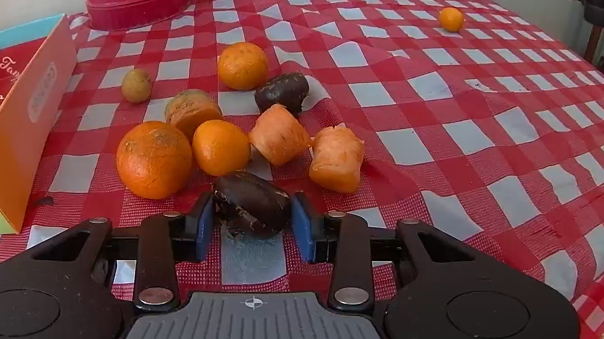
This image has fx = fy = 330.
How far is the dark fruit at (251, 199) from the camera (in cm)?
13.9
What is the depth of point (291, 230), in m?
0.15
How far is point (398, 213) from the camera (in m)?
0.16
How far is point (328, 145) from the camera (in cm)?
16.9
